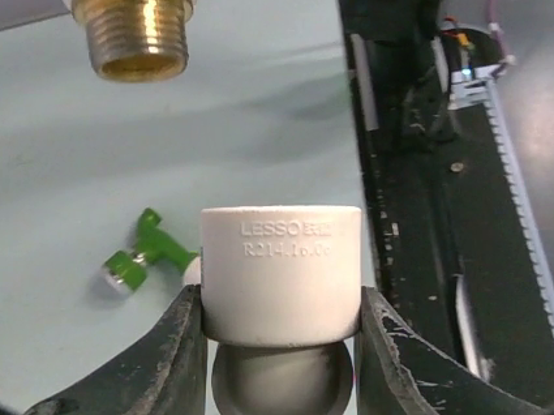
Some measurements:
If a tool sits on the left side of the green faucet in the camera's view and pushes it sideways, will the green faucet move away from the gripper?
no
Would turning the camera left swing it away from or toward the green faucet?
toward
